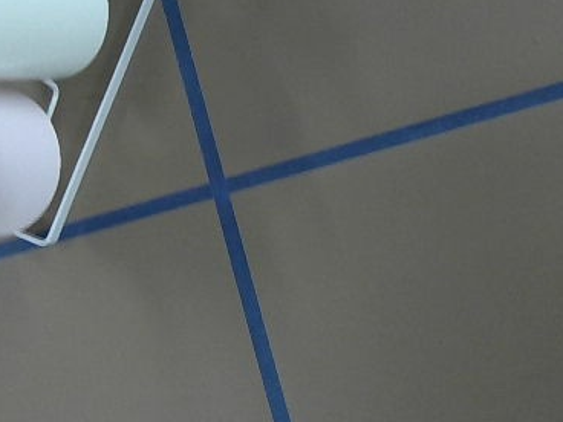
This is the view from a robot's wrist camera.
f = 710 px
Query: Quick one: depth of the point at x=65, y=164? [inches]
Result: 17.4 inches
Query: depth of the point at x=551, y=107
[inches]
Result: 16.9 inches
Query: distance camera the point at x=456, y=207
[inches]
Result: 17.0 inches
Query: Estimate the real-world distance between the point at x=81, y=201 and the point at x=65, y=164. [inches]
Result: 1.0 inches
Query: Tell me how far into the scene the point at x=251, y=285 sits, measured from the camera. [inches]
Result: 17.2 inches
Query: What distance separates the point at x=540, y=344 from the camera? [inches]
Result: 16.8 inches
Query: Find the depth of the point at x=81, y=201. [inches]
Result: 17.5 inches
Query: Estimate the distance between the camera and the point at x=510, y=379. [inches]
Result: 16.8 inches
